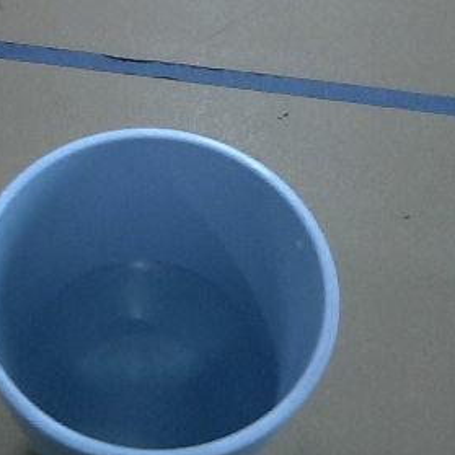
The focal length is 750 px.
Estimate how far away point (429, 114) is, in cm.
31.8
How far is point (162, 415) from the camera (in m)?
0.235
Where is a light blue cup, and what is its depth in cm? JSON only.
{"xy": [155, 282], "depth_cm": 22.4}
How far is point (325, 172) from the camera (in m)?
0.301
